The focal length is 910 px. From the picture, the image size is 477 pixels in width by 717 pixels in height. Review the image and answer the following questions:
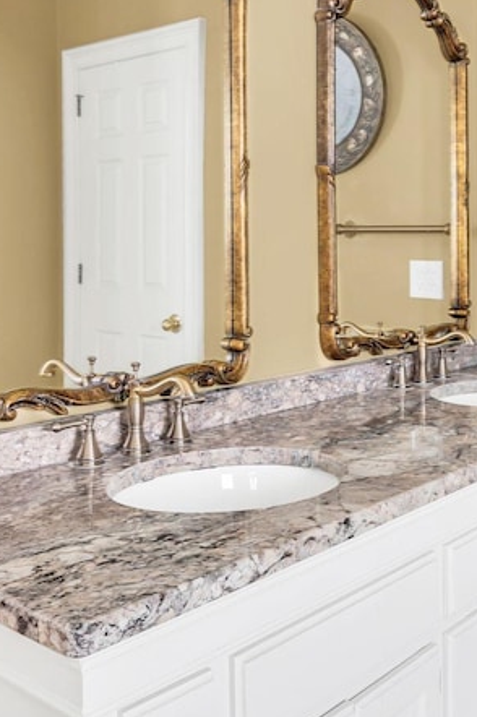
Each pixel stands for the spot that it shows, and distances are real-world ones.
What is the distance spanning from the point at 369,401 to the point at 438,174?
2.61 ft

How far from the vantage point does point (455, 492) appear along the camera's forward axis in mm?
1515

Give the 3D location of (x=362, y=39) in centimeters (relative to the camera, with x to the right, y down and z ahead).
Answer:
(32, -81, 227)

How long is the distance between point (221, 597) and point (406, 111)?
1.73 m

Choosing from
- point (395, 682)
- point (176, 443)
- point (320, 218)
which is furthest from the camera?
point (320, 218)

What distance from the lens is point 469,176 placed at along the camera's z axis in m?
2.76

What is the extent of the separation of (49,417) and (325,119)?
1.01m

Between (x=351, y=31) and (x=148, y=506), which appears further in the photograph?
(x=351, y=31)

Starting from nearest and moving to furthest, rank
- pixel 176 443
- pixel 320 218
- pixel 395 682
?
pixel 395 682 → pixel 176 443 → pixel 320 218

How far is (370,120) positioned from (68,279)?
1.02 meters

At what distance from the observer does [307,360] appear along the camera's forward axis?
2189 mm

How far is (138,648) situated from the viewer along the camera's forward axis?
1011 millimetres

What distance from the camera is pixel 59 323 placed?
1.64 metres

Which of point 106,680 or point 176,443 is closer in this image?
point 106,680

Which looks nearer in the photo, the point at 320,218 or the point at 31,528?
the point at 31,528

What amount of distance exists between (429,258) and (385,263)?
0.80 ft

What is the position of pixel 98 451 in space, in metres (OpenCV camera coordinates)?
(-0.25, 0.16, 1.63)

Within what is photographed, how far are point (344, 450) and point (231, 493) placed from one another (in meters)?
0.22

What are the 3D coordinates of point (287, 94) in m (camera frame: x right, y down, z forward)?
(0.12, -0.61, 2.09)

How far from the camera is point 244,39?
1931 millimetres

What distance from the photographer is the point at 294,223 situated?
2.13 meters

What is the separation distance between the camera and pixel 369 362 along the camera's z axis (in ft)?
7.69

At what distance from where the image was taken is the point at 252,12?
6.54 feet
